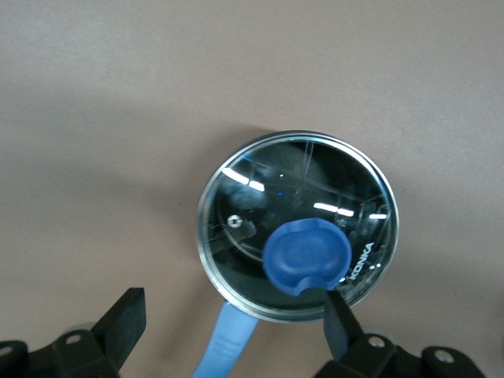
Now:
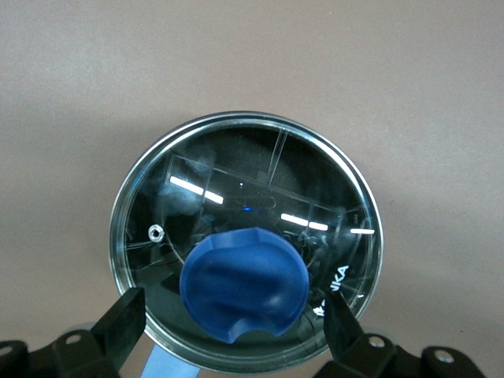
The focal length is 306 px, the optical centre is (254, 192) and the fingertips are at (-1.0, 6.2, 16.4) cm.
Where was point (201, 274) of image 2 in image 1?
[278, 250]
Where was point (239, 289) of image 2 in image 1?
[303, 259]
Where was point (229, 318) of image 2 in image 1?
[296, 279]
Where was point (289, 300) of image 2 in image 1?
[337, 266]
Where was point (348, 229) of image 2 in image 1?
[368, 214]
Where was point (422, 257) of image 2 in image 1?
[426, 235]
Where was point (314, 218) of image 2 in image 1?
[342, 206]
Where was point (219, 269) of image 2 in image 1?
[290, 246]
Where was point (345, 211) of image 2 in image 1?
[366, 200]
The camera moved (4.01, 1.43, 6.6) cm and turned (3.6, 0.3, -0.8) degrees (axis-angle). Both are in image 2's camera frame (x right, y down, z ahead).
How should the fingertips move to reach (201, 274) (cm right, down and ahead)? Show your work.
Match in image 1: (278, 250)
Lens distortion: small
Without the rotation = (278, 250) rotated by (-3.6, -0.3, 0.8) degrees = (276, 270)
Shift in x = 276 − 201 = 75 px
Pixels from centre = 276 − 254 = 22 px
Depth = (focal length × move right − pixels from centre × move ahead) ÷ shift = (306 × 4.01 − 22 × 6.6) ÷ 75 = (1227.06 − 145.2) ÷ 75 = 1081.86 ÷ 75 = 14.4 cm
Right of the camera = (x − centre x) × depth ÷ focal length = (201 − 254) × 14.4 ÷ 306 = -2.5 cm
Down from the camera = (y − centre y) × depth ÷ focal length = (274 − 192) × 14.4 ÷ 306 = 3.9 cm
From the fingertips = (right, down, depth) − fingertips = (-2.5, 3.9, 14.4) − (-1.0, 6.2, 16.4) = (-1.5, -2.3, -2.0) cm
Between the fingers? no
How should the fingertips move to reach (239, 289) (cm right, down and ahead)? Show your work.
Match in image 1: (303, 259)
Lens distortion: small
Without the rotation = (303, 259) rotated by (-3.6, -0.3, 0.8) degrees = (301, 280)
Shift in x = 301 − 239 = 62 px
Pixels from centre = 301 − 254 = 47 px
Depth = (focal length × move right − pixels from centre × move ahead) ÷ shift = (306 × 4.01 − 47 × 6.6) ÷ 62 = (1227.06 − 310.2) ÷ 62 = 916.86 ÷ 62 = 14.8 cm
Right of the camera = (x − centre x) × depth ÷ focal length = (239 − 254) × 14.8 ÷ 306 = -0.7 cm
Down from the camera = (y − centre y) × depth ÷ focal length = (289 − 192) × 14.8 ÷ 306 = 4.7 cm
From the fingertips = (right, down, depth) − fingertips = (-0.7, 4.7, 14.8) − (-1.0, 6.2, 16.4) = (0.3, -1.5, -1.6) cm
Between the fingers? maybe
